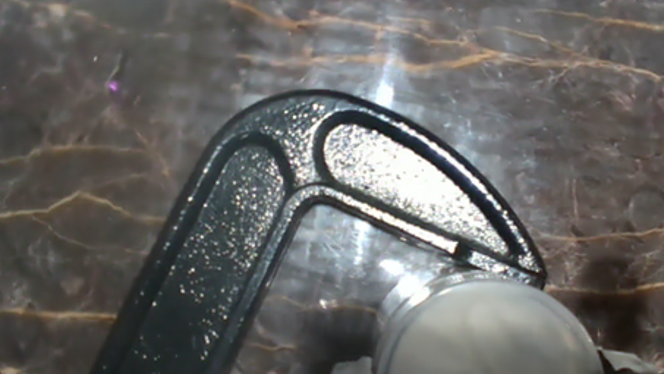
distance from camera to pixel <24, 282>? 0.271 metres
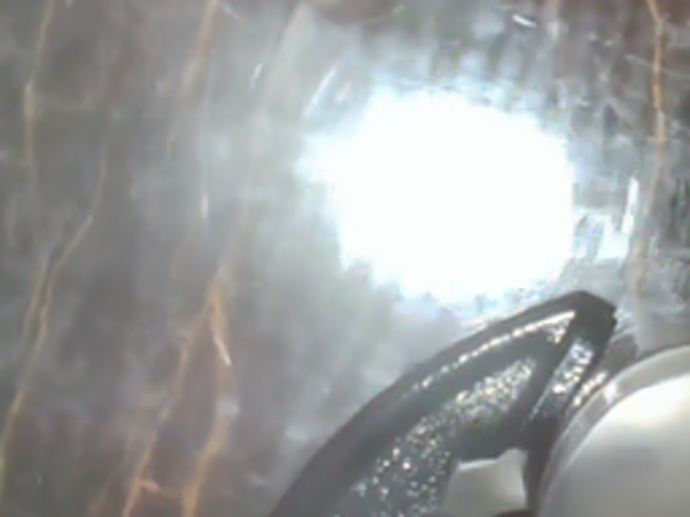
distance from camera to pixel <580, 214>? 0.276 metres
